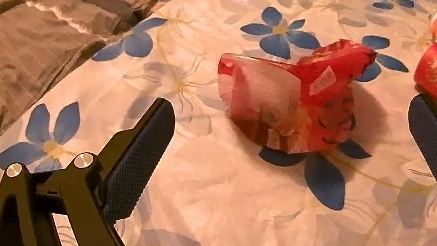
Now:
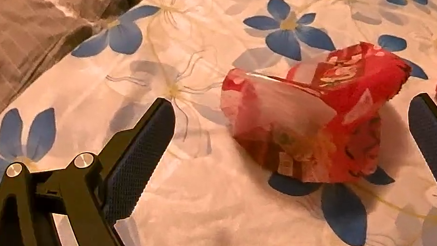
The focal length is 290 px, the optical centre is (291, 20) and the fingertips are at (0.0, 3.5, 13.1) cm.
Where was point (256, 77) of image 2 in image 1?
[242, 59]
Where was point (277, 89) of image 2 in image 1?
[260, 69]
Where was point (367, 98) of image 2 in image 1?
[330, 75]
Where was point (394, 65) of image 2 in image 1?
[361, 52]
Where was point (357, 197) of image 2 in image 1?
[337, 168]
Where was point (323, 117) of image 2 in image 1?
[297, 92]
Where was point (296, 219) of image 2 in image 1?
[281, 185]
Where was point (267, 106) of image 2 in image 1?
[255, 87]
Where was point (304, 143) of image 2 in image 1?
[287, 120]
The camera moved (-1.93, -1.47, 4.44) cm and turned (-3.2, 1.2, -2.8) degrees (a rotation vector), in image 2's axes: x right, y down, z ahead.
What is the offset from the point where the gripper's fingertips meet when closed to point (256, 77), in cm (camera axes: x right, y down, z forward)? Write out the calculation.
In image 1: (242, 59)
Lens distortion: small
Corrected for the turn = (242, 59) rotated by (3.2, -1.2, 2.8) degrees = (235, 40)
Disparity in y = 40 - 77 = -37 px
Pixels from centre = 40 - 20 = 20 px
Depth = (focal length × move down - pixels from centre × move ahead) / disparity = (290 × (-1.47) - 20 × 4.44) / (-37) = (-426.3 - 88.8) / (-37) = -515.1 / (-37) = 13.9 cm
Right of the camera = (x - centre x) × depth / focal length = (256 - 291) × 13.9 / 290 = -1.7 cm
Down from the camera = (y - centre y) × depth / focal length = (77 - 20) × 13.9 / 290 = 2.7 cm
From the fingertips = (right, down, depth) - fingertips = (-1.7, 2.7, 13.9) - (0.0, 3.5, 13.1) = (-1.7, -0.8, 0.8) cm
Between the fingers? maybe
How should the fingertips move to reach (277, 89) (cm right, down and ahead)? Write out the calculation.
In image 1: (260, 69)
Lens distortion: small
Corrected for the turn = (260, 69) rotated by (3.2, -1.2, 2.8) degrees = (252, 51)
Disparity in y = 51 - 89 = -38 px
Pixels from centre = 51 - 20 = 31 px
Depth = (focal length × move down - pixels from centre × move ahead) / disparity = (290 × (-1.47) - 31 × 4.44) / (-38) = (-426.3 - 137.64) / (-38) = -563.94 / (-38) = 14.8 cm
Right of the camera = (x - centre x) × depth / focal length = (277 - 291) × 14.8 / 290 = -0.7 cm
Down from the camera = (y - centre y) × depth / focal length = (89 - 20) × 14.8 / 290 = 3.5 cm
From the fingertips = (right, down, depth) - fingertips = (-0.7, 3.5, 14.8) - (0.0, 3.5, 13.1) = (-0.7, 0.0, 1.7) cm
Between the fingers? no
